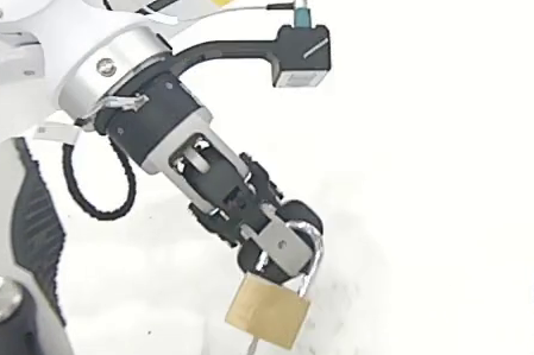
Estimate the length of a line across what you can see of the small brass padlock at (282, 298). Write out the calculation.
Real span ≈ 4.3 cm
Edge pixels: (243, 281), (307, 310)
Apparent span = √((307 - 243)² + (310 - 281)²) = 70 px
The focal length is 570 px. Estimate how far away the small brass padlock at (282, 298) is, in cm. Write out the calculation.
Distance from the camera = focal length × real span / apparent span = 570 × 4.3 / 70 = 35.0 cm
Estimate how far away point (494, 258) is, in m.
0.395
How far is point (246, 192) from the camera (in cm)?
32.9
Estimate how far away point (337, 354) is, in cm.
37.9
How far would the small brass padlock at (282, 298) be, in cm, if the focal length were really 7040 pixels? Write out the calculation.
Distance from the camera = focal length × real span / apparent span = 7040 × 4.3 / 70 = 432.5 cm
